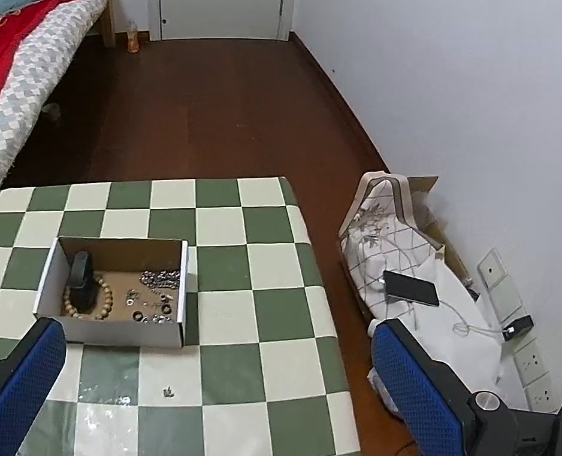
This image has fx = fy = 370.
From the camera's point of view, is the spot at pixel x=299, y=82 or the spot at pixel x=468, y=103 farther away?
The spot at pixel x=299, y=82.
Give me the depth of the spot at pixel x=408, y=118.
117 cm.
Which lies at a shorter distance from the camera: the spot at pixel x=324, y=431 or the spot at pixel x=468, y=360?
The spot at pixel x=324, y=431.
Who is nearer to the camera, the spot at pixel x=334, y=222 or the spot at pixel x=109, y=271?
The spot at pixel x=109, y=271.
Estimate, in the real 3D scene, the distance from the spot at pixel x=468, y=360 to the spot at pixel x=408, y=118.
81 cm.
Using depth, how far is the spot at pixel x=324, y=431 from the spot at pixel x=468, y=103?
87 cm.
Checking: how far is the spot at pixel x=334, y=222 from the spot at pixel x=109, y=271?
86 cm.
